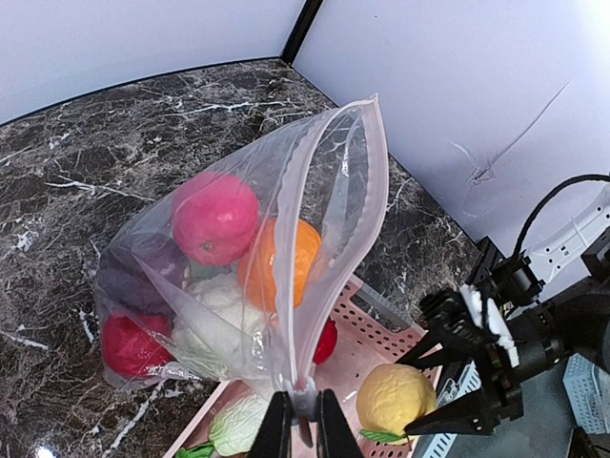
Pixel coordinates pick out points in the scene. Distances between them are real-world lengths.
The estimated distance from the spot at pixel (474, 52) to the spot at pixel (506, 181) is 0.292 metres.
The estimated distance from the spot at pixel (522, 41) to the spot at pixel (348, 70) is 0.438 metres.
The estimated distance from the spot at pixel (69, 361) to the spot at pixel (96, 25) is 0.513 metres.
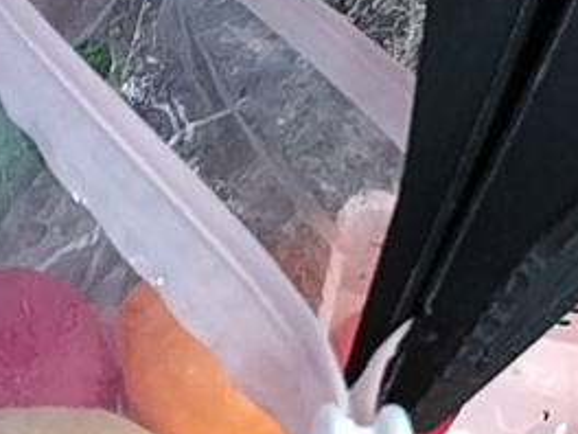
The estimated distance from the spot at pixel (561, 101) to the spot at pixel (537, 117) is 0.004 metres.
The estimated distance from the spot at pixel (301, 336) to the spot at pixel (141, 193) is 0.030 metres.
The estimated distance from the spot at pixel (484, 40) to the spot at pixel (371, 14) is 0.465 metres.
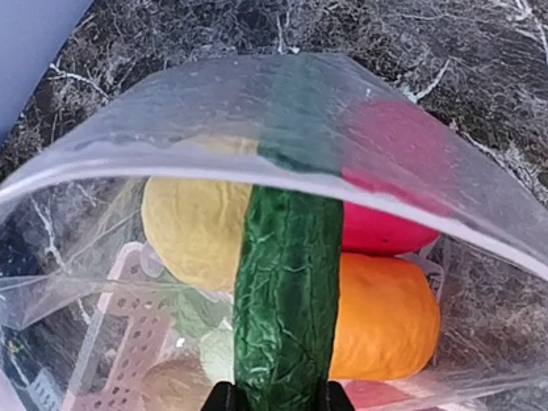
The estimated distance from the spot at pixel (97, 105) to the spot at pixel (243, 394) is 0.480 metres.
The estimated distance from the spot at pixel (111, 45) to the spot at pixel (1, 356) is 0.495 metres.
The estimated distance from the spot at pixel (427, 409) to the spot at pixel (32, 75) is 0.653 metres.
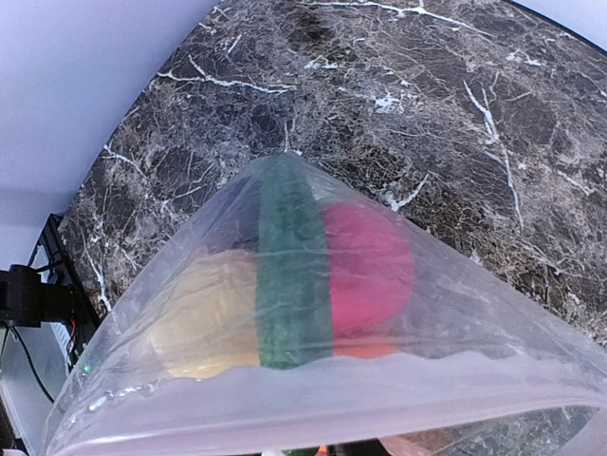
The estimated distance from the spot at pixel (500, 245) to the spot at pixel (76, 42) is 0.641 metres.
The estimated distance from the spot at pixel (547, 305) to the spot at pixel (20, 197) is 0.790 metres.
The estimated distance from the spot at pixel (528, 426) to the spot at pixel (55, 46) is 0.775 metres.
